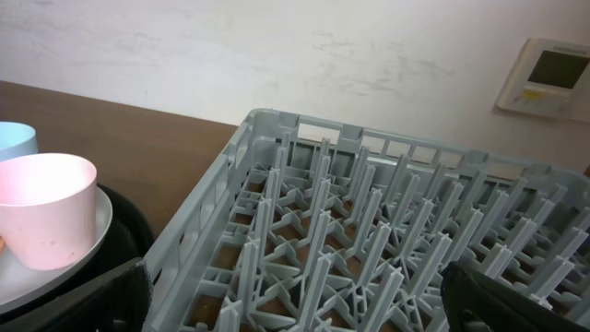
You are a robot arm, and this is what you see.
Query: Is the light-blue cup located at <17, 133> positioned less than 20 centimeters from the arm's fingertips?
Result: No
Query: how far is the pink cup located at <48, 180> in front of gripper along the direction its pointing
Result: About 17.2 centimeters
Query: Looking at the gripper, is the pink cup located at <48, 180> off to its left or its right?
Result: Left
